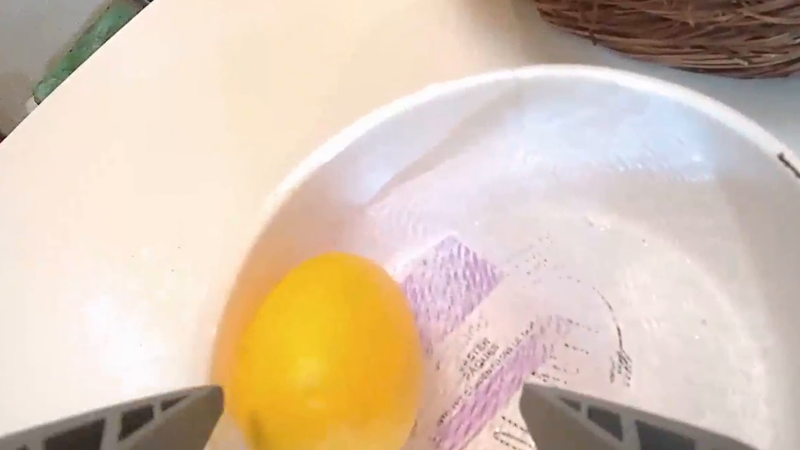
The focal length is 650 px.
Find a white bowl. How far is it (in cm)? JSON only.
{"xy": [607, 235], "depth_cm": 16.6}
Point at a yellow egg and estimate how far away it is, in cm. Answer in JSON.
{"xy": [325, 383], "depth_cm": 13.4}
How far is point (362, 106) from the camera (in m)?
0.249
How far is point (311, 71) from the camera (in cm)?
27.0
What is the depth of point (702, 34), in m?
0.188
